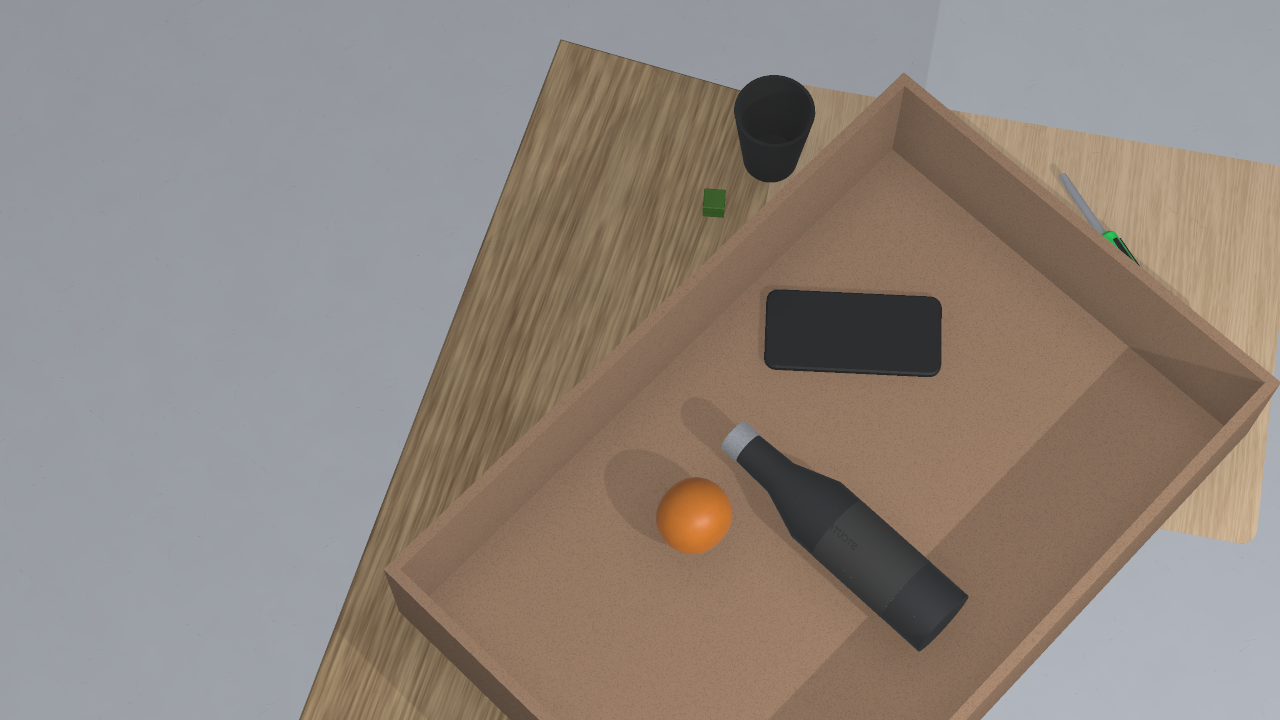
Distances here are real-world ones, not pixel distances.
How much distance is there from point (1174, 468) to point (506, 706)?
1.933ft

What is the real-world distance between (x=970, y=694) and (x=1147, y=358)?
331mm

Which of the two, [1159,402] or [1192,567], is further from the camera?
[1192,567]

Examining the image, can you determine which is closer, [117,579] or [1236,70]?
[117,579]

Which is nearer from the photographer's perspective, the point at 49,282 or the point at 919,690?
the point at 919,690

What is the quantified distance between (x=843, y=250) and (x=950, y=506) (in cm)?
24.6

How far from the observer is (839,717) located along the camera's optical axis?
193.1 cm

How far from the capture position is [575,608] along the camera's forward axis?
6.451ft

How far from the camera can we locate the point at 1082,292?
2039 mm

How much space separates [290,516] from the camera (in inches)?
109.78

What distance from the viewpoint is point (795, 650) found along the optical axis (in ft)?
6.403

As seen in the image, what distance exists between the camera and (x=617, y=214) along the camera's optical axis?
2100 mm

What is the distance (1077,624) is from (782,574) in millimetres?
856

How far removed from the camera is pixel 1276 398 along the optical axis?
2832 millimetres

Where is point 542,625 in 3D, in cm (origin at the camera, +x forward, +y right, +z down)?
(196.1, -7.9, 21.6)

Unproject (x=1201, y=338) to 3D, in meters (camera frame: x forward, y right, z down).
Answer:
(1.936, 0.451, -0.017)

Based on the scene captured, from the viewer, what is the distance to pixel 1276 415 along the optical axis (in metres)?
2.824
